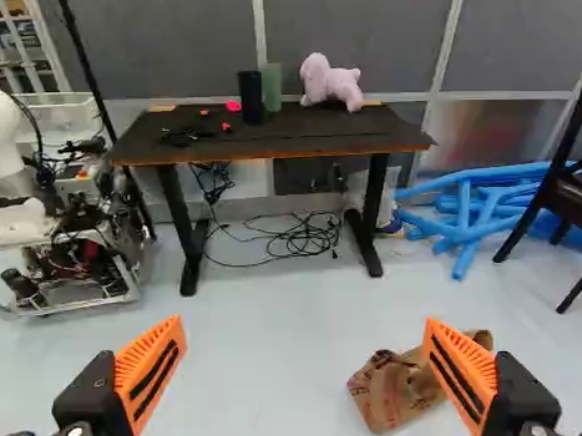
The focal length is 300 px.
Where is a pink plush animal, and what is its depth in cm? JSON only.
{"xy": [330, 82], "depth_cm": 122.2}
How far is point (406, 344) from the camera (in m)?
1.16
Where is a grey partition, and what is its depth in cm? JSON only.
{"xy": [355, 25], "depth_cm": 119.5}
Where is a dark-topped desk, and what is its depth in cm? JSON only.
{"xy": [269, 140], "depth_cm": 101.3}
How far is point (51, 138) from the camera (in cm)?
108.1
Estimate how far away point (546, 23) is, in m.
1.27
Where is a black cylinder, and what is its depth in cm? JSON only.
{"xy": [252, 99], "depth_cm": 108.5}
